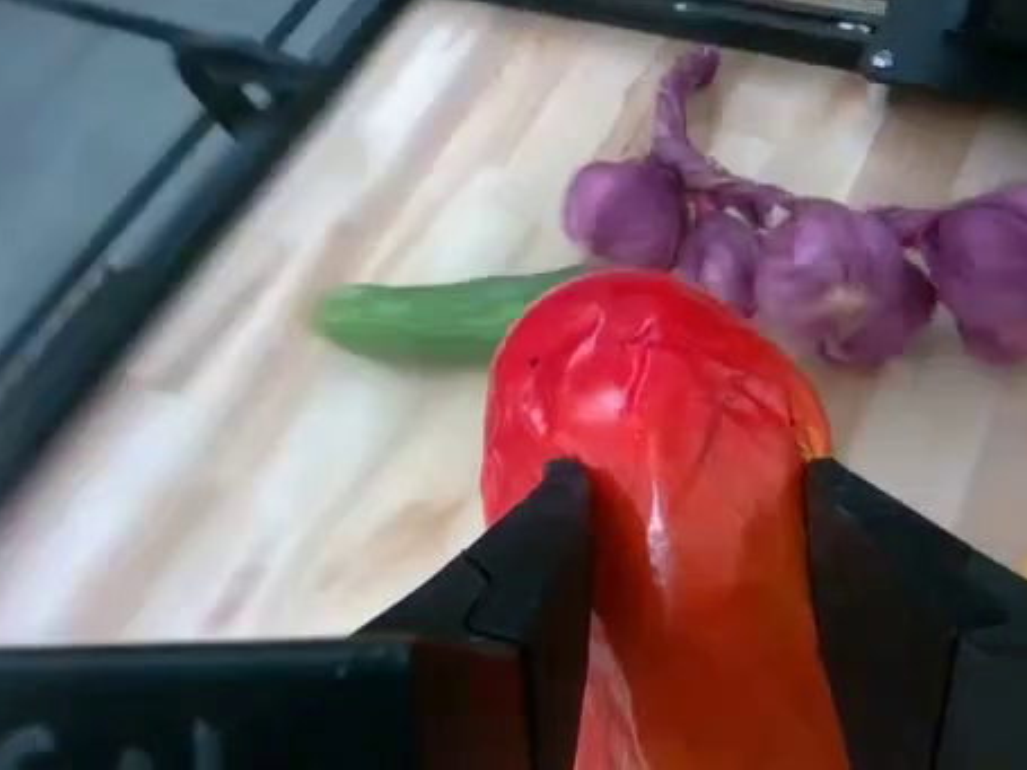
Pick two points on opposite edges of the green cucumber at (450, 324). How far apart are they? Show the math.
Actual size ≈ 3.6 cm
Edges: (448, 286), (454, 365)
Apparent size = √((454 - 448)² + (365 - 286)²) = 79 px
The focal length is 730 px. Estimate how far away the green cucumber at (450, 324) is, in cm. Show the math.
Distance from the camera = focal length · actual size / apparent size = 730 · 3.6 / 79 = 33.3 cm
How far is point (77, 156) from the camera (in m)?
1.83
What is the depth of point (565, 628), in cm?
7.8
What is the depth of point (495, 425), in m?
0.12
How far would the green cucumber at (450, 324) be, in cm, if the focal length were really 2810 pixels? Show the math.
Distance from the camera = focal length · actual size / apparent size = 2810 · 3.6 / 79 = 128.1 cm
